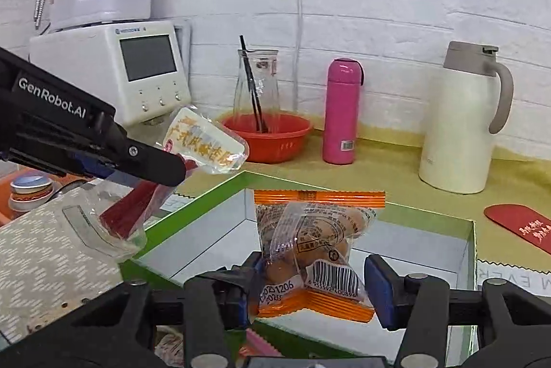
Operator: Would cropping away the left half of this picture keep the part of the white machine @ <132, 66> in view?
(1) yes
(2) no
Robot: (2) no
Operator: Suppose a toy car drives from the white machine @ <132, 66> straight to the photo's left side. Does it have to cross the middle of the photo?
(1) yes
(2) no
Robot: (2) no
